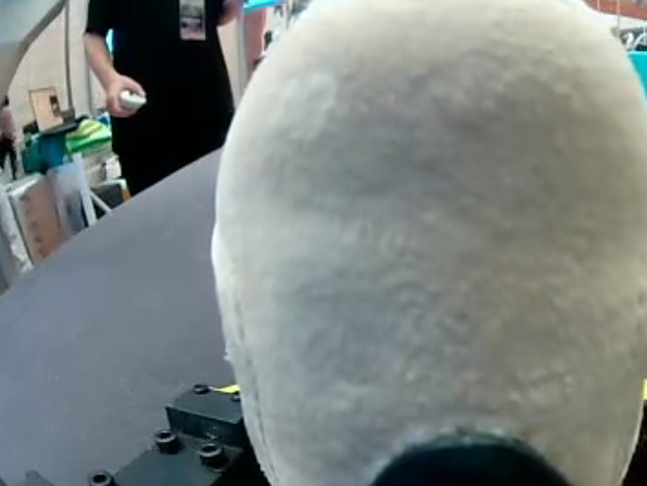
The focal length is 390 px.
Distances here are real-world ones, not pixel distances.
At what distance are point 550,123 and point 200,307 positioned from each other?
21.1cm

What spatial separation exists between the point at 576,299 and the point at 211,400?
0.262 ft

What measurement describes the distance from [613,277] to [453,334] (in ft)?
0.079

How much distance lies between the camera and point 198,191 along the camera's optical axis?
0.450 meters

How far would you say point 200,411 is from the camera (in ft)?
0.257

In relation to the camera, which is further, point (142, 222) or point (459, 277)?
point (142, 222)

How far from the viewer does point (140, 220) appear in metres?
0.385

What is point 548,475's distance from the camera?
0.040 m

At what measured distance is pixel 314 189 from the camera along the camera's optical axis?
51mm

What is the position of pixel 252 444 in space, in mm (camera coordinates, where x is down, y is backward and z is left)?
(43, -76, 19)

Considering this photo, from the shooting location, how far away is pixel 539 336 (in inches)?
1.65

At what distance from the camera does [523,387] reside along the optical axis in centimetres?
4.2

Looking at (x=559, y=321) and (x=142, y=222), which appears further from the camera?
(x=142, y=222)

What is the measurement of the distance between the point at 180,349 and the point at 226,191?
14.8 centimetres

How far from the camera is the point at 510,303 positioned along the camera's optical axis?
4.3 centimetres

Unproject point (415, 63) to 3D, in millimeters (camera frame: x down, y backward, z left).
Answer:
(-23, -44, -10)

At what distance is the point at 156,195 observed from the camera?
47.1 centimetres

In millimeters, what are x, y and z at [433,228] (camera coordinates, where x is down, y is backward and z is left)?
(-2, -45, -13)

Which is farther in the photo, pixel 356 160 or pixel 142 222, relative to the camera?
pixel 142 222

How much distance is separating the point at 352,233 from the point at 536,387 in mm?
31

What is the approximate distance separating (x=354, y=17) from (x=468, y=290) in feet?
0.130
